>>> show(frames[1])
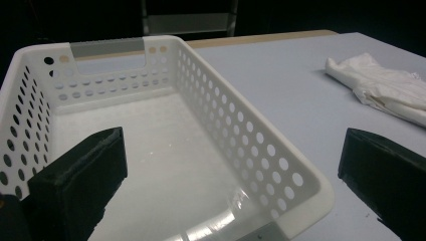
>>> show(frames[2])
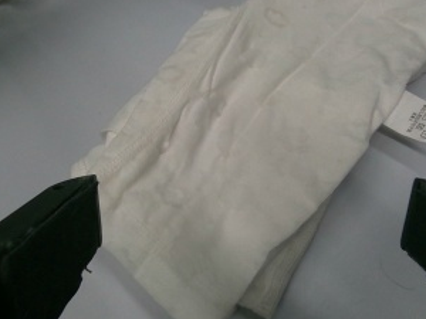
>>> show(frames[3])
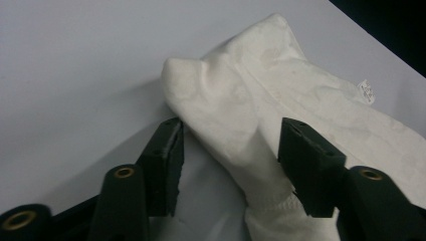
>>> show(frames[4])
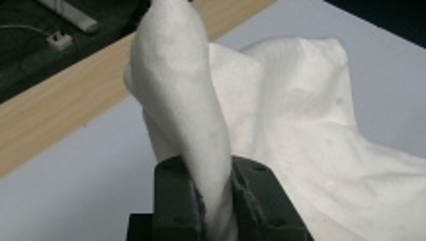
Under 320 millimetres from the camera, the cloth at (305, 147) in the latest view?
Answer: yes
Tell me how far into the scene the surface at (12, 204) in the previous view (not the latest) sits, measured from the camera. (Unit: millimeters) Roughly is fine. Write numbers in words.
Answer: seventy-seven millimetres
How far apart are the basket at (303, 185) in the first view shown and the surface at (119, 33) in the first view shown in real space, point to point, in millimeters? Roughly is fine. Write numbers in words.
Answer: one thousand four hundred eighty-eight millimetres
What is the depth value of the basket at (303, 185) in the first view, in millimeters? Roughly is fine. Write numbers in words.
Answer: one hundred forty millimetres
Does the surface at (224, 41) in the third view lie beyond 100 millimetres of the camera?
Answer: yes
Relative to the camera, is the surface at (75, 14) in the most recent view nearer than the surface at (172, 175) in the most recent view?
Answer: no
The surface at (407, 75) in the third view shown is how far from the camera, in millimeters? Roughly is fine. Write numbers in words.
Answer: three hundred two millimetres
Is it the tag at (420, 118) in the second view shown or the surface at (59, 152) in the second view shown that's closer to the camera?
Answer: the tag at (420, 118) in the second view shown
